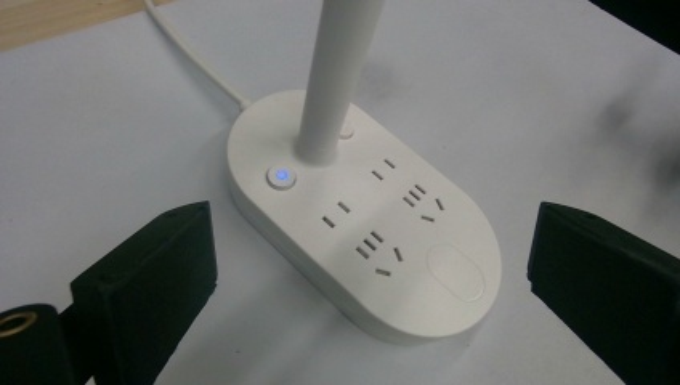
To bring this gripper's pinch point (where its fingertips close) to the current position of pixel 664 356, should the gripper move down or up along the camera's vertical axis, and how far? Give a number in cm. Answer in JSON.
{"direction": "down", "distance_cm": 2.2}

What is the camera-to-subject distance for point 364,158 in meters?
0.21

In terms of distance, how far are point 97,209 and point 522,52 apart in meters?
0.40

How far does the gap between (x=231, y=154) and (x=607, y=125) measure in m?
0.35

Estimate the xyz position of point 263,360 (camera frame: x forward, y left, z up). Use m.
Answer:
(0.174, 0.038, -0.084)

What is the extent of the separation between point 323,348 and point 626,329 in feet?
0.47

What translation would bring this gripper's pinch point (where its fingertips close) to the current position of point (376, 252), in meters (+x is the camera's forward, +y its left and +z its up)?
(0.069, -0.009, -0.024)

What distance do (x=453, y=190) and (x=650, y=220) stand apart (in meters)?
0.20

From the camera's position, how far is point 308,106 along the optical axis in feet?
0.55

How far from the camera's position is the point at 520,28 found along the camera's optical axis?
0.39m

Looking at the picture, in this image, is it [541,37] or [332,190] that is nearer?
[332,190]

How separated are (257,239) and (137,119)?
0.12 metres

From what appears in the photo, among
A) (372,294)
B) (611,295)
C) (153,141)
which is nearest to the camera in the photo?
(611,295)

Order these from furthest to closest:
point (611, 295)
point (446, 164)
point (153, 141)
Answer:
point (446, 164), point (153, 141), point (611, 295)

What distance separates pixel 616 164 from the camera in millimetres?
308

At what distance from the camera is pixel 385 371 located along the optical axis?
0.603ft

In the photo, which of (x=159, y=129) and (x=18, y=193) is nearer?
(x=18, y=193)

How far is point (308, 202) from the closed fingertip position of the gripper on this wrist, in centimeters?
7.9

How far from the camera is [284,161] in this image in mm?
198

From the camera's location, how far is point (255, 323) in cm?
18.2

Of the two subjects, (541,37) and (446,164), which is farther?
(541,37)

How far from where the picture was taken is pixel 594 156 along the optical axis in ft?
1.01

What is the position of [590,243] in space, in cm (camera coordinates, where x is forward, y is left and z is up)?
(7.4, -5.3, -1.1)

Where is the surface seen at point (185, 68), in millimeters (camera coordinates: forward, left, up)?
(256, 115, 92)

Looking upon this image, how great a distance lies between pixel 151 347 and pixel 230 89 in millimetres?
201

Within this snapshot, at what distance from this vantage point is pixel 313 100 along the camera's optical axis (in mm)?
162

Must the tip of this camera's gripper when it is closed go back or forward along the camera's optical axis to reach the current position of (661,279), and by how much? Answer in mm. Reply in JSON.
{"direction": "back", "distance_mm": 53}
